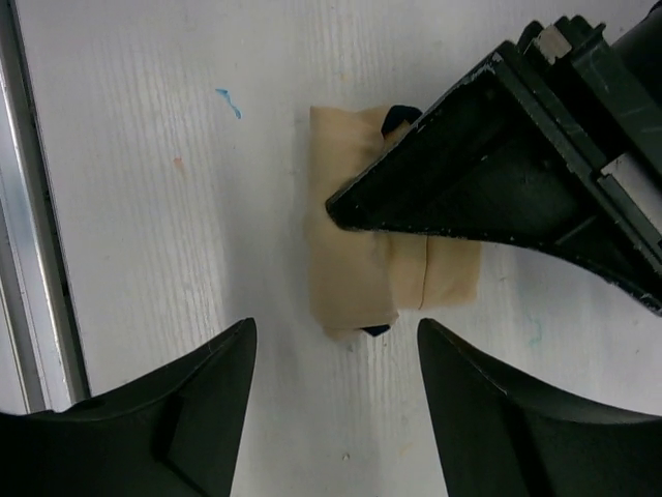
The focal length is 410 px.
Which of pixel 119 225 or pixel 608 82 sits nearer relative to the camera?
pixel 608 82

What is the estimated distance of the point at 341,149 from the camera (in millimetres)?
176

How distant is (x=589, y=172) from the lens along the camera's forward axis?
12.2cm

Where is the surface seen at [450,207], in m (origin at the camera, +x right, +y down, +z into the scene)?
(0.041, -0.017, 0.149)

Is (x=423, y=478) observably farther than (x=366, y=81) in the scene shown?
Yes

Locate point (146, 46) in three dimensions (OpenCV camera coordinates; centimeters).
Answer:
(-8.5, -9.3, 17.8)

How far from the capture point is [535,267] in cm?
21.6

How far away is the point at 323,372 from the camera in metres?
0.203

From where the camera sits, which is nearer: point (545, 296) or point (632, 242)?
point (632, 242)

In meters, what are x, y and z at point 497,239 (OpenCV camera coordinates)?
(0.056, -0.005, 0.144)

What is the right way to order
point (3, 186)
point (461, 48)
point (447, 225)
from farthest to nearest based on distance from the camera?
point (461, 48)
point (3, 186)
point (447, 225)

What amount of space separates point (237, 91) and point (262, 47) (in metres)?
0.024

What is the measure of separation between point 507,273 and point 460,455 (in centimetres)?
13.1

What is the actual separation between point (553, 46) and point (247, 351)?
0.130 metres

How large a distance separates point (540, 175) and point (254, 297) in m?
0.132

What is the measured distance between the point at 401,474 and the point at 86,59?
25.0 cm

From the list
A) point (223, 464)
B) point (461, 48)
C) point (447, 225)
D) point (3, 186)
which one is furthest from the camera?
point (461, 48)

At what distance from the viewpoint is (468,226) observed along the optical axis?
0.147 meters

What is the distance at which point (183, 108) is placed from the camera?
183 millimetres

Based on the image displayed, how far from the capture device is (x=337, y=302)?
0.177 metres

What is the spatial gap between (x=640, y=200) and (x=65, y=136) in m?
0.222

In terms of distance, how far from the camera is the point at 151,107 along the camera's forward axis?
0.181 m

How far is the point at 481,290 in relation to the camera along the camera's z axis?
0.696 ft
